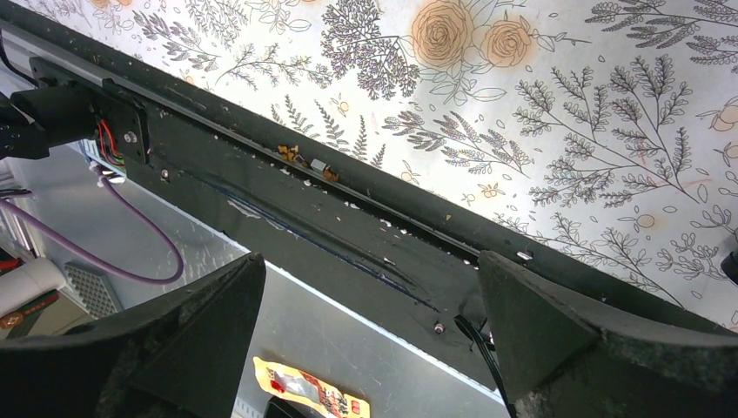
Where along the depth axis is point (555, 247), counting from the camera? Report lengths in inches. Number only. 10.4
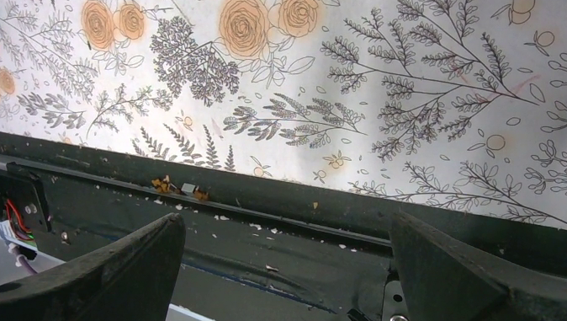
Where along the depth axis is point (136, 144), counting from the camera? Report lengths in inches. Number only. 13.2
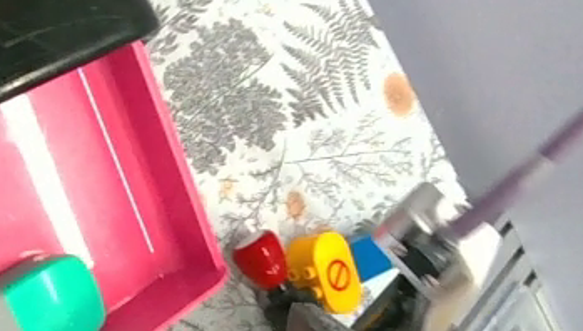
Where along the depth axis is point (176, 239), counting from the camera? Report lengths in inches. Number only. 13.6
